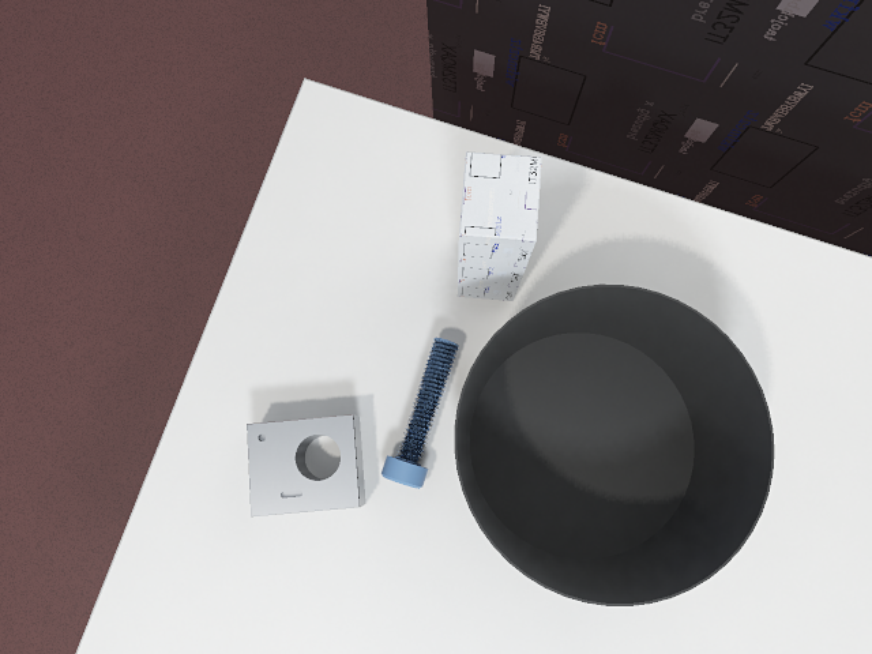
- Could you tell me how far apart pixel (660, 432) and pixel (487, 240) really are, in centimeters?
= 22.5
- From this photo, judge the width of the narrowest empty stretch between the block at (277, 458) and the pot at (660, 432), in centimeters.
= 7.2
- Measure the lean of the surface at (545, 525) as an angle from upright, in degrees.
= 90
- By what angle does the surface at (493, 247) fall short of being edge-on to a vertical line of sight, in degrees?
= 0
